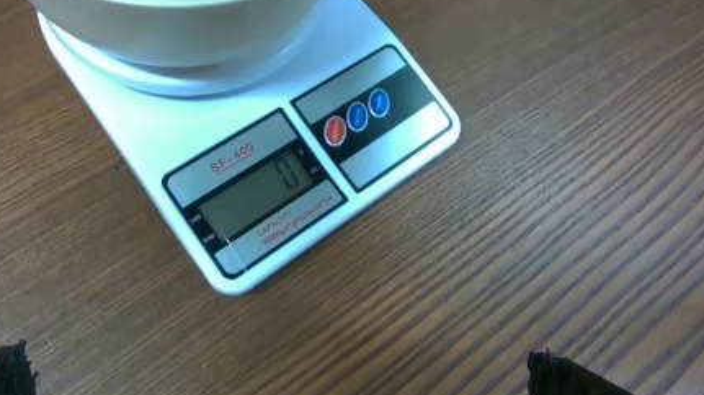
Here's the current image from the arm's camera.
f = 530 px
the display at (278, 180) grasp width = 2.0 centimetres
